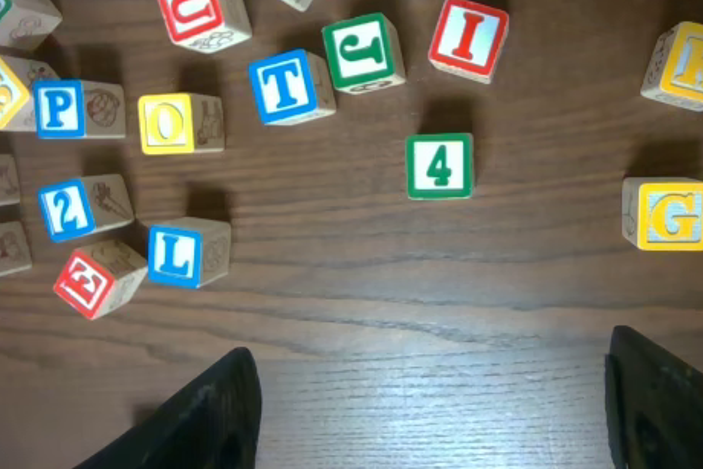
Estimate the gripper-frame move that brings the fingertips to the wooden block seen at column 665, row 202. The hand-frame displacement from the fingertips to the wooden block seen at column 665, row 202 is 10.7 cm right, 2.0 cm down and 12.5 cm forward.
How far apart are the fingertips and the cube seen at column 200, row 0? The fingertips are 22.2 cm from the cube seen at column 200, row 0.
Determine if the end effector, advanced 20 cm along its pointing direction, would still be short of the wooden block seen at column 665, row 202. no
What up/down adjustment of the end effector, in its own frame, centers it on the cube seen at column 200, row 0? The up/down move of the end effector in its own frame that lines it up with the cube seen at column 200, row 0 is 5.9 cm up.
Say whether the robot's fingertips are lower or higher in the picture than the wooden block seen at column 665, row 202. The robot's fingertips are lower in the picture.
